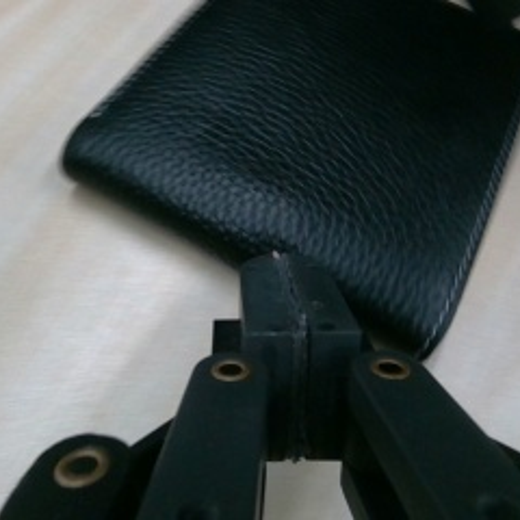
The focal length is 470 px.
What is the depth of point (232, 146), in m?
0.121
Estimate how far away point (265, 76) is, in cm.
13.2
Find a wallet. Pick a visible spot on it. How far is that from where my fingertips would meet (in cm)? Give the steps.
Where the fingertips would meet: pixel (282, 291), depth: about 11.4 cm
Wallet: pixel (302, 135), depth: about 12.5 cm
Forward = object depth - fingertip depth = 12.5 - 11.4 = 1.1 cm
Right of the fingertips: about 0.6 cm
Down from the fingertips: about -4.1 cm
Total distance = sqrt(forward^2 + right^2 + down^2) = sqrt(1.1^2 + 0.6^2 + (-4.1)^2) = 4.3 cm
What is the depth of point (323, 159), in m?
0.123
